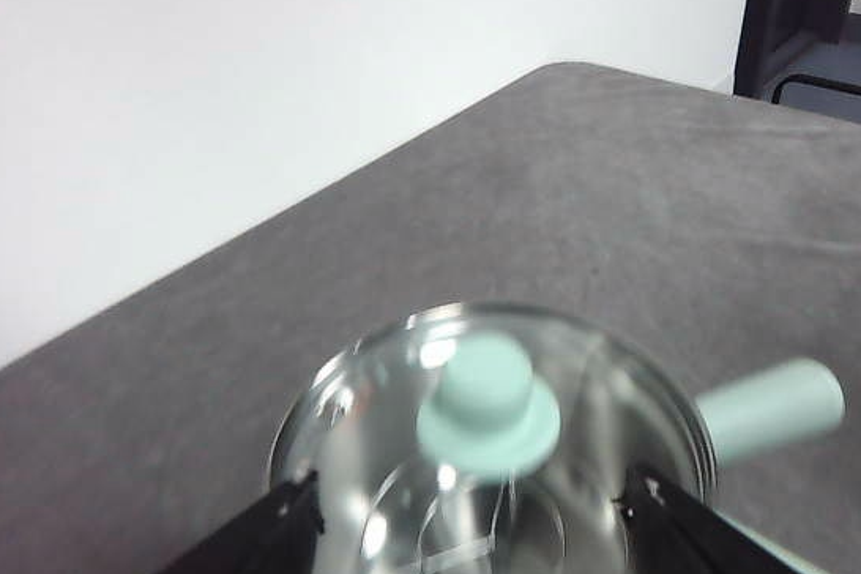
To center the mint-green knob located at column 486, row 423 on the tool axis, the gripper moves 0.3 centimetres right and 4.3 centimetres down.
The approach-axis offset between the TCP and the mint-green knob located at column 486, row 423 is 10.2 centimetres.
